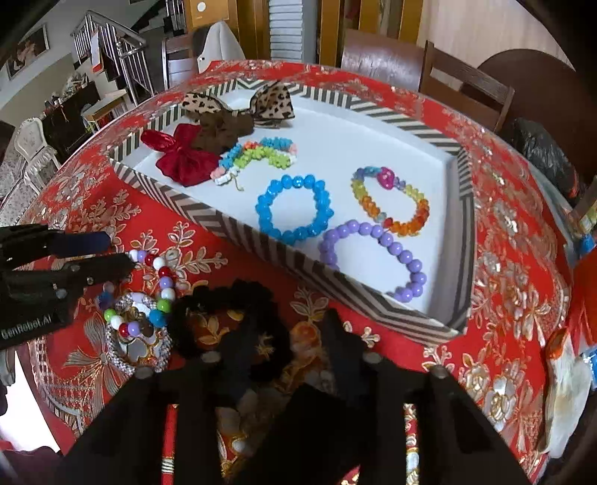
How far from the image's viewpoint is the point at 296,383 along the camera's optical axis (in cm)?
11.1

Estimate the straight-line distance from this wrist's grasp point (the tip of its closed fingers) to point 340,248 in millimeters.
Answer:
58

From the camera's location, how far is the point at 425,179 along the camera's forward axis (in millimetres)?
195

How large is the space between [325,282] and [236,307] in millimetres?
54

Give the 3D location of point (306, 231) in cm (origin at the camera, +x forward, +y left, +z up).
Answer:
(15.3, -1.2, 1.6)

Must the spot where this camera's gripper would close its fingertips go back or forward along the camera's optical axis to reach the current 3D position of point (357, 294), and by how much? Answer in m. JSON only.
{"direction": "back", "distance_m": 0.022}

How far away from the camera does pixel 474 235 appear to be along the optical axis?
0.115 metres

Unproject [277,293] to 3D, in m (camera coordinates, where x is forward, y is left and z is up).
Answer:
(0.138, 0.007, -0.023)

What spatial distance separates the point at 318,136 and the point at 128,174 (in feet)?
0.647

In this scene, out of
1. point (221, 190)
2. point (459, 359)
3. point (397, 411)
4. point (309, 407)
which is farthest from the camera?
point (221, 190)

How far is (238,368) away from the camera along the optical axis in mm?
76

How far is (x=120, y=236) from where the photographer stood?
0.161m

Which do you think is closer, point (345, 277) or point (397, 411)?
point (397, 411)

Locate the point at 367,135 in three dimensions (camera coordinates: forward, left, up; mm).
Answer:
(231, -94, 141)

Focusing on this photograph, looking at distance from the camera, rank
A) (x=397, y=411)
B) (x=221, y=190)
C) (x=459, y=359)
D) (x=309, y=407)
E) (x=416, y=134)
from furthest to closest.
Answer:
1. (x=416, y=134)
2. (x=221, y=190)
3. (x=459, y=359)
4. (x=309, y=407)
5. (x=397, y=411)

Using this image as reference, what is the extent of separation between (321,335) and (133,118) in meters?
0.493

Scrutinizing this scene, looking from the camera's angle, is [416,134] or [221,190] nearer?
[221,190]

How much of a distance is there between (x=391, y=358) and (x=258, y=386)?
0.079m

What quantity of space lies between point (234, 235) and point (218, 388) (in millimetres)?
88

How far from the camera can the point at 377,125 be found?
231 millimetres

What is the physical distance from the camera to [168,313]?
0.118 meters

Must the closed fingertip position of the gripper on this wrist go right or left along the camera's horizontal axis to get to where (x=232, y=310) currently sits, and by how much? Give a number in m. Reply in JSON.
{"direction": "left", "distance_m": 0.035}

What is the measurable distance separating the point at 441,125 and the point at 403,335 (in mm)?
385

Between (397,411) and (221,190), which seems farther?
(221,190)

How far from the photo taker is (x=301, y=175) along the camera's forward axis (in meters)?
0.190

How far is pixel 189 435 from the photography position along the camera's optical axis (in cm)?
4.2

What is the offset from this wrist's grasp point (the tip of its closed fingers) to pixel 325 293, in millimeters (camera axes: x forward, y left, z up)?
(2, -21, 14)
